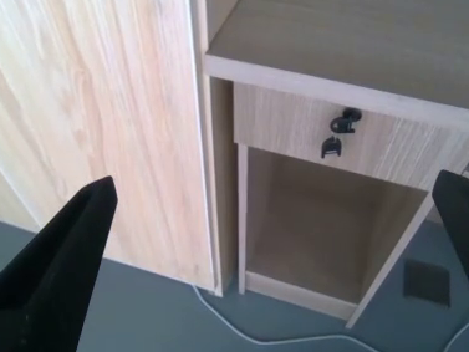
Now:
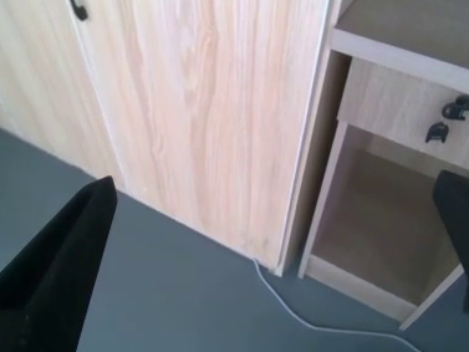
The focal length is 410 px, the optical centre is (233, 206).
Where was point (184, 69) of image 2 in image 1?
[65, 109]
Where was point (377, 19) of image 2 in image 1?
[251, 38]
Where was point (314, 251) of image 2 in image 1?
[248, 268]
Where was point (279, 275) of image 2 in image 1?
[219, 295]
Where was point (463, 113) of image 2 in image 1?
[352, 125]
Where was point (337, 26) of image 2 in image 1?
[209, 52]
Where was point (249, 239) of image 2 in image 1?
[180, 267]
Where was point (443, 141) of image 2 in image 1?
[339, 154]
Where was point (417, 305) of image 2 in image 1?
[357, 303]
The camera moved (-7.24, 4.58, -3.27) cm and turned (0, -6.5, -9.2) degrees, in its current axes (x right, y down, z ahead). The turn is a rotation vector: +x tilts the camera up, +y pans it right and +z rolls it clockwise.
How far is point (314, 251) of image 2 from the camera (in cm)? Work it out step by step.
Same point in image 1: (248, 268)
Lens distortion: small
Without the rotation = (248, 268) rotated by (0, 6.5, 9.2) degrees = (285, 274)
Disparity in x = 285 − 314 = -29 px
Pixels from centre = 285 − 233 = 52 px
Depth = (focal length × move right − pixels from centre × move ahead) / disparity = (410 × (-7.24) − 52 × (-3.27)) / (-29) = (-2968.4 − (-170.04)) / (-29) = -2798.36 / (-29) = 96.5 cm
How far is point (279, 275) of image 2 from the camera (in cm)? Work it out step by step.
Same point in image 1: (219, 295)
Lens distortion: small
Without the rotation = (219, 295) rotated by (0, 6.5, 9.2) degrees = (251, 295)
Disparity in x = 251 − 279 = -28 px
Pixels from centre = 251 − 233 = 18 px
Depth = (focal length × move right − pixels from centre × move ahead) / disparity = (410 × (-7.24) − 18 × (-3.27)) / (-28) = (-2968.4 − (-58.86)) / (-28) = -2909.54 / (-28) = 103.9 cm
